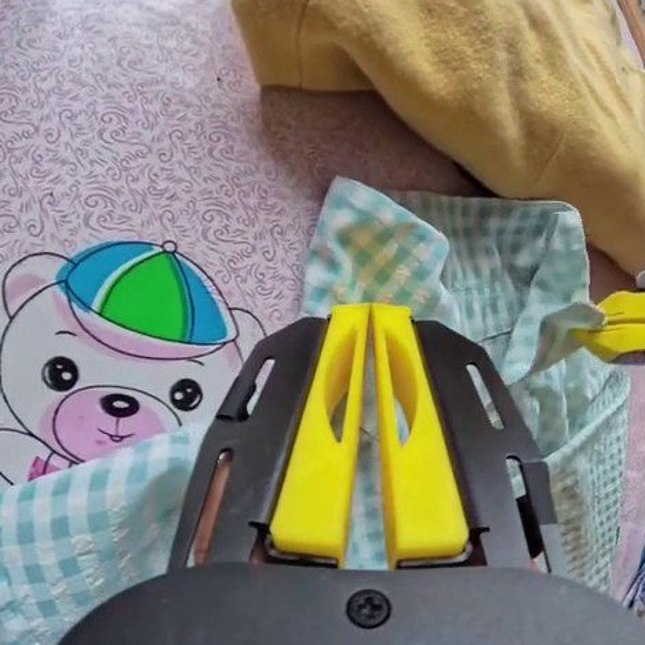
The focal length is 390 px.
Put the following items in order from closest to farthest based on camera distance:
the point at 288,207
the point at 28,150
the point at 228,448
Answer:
the point at 228,448 < the point at 28,150 < the point at 288,207

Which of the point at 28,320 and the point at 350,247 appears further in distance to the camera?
the point at 350,247

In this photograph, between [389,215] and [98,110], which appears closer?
[98,110]

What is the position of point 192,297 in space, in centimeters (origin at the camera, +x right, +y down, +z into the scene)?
(-6.1, -1.2, 17.7)

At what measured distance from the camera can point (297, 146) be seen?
20.6cm

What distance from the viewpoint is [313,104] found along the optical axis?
0.696 ft

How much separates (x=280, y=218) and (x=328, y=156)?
52mm

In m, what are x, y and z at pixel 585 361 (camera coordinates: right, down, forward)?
(0.231, 0.036, 0.293)

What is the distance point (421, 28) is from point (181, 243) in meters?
0.167

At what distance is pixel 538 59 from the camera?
0.196 m

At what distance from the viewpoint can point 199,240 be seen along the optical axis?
17.9 centimetres

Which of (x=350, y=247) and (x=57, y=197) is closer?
(x=57, y=197)

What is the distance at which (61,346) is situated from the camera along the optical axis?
5.70 inches

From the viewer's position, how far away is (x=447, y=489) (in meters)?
0.069

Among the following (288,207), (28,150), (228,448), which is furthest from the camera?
(288,207)

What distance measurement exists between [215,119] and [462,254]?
0.180m

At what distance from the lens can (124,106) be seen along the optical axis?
16.2 centimetres

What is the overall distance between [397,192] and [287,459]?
0.651 ft

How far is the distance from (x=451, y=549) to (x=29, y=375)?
165 mm

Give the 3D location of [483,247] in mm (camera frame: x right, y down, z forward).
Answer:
(117, -55, 266)

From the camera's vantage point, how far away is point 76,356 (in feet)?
0.486

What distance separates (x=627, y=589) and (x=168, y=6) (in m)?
0.967

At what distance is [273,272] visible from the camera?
196 millimetres
